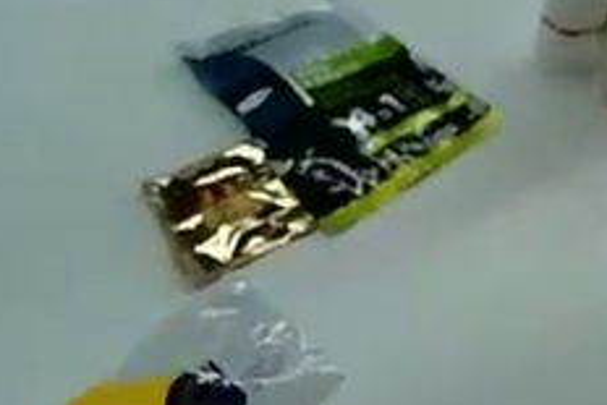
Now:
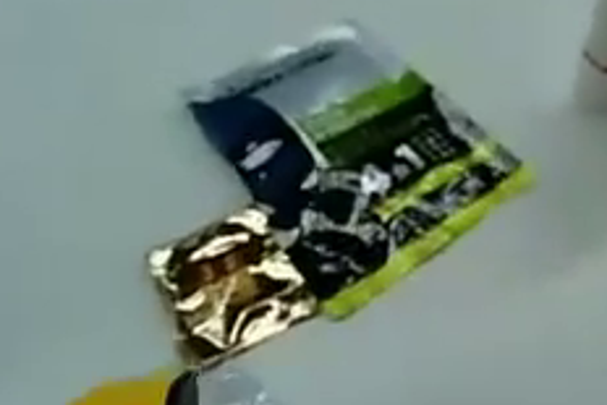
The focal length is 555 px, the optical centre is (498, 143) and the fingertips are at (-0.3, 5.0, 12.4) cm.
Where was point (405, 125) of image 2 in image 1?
[385, 78]
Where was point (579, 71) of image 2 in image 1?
[539, 34]
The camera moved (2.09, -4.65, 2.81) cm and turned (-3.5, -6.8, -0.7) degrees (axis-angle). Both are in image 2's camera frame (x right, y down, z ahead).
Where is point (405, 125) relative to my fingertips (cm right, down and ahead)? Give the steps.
Match in image 1: (385, 78)
Lens distortion: small
Corrected for the turn = (385, 78) rotated by (3.5, 6.8, 0.7) degrees = (453, 44)
Shift in y = 44 - 125 = -81 px
Pixels from centre = 44 - 143 = -99 px
Depth = (focal length * move down - pixels from centre * move ahead) / shift = (555 * (-4.65) - (-99) * 2.81) / (-81) = (-2580.75 - (-278.19)) / (-81) = -2302.56 / (-81) = 28.4 cm
Right of the camera = (x - centre x) * depth / focal length = (405 - 498) * 28.4 / 555 = -4.8 cm
Down from the camera = (y - centre y) * depth / focal length = (125 - 143) * 28.4 / 555 = -0.9 cm
Offset = (right, down, depth) - fingertips = (-4.8, -0.9, 28.4) - (-0.3, 5.0, 12.4) = (-4.5, -5.9, 16.0) cm
Between the fingers? no
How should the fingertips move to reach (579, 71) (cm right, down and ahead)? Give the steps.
Match in image 1: (539, 34)
Lens distortion: small
Corrected for the turn = (539, 34) rotated by (3.5, 6.8, 0.7) degrees = (609, -3)
Shift in y = -3 - 71 = -74 px
Pixels from centre = -3 - 143 = -146 px
Depth = (focal length * move down - pixels from centre * move ahead) / shift = (555 * (-4.65) - (-146) * 2.81) / (-74) = (-2580.75 - (-410.26)) / (-74) = -2170.49 / (-74) = 29.3 cm
Right of the camera = (x - centre x) * depth / focal length = (579 - 498) * 29.3 / 555 = 4.3 cm
Down from the camera = (y - centre y) * depth / focal length = (71 - 143) * 29.3 / 555 = -3.8 cm
Offset = (right, down, depth) - fingertips = (4.3, -3.8, 29.3) - (-0.3, 5.0, 12.4) = (4.6, -8.8, 16.9) cm
Between the fingers? no
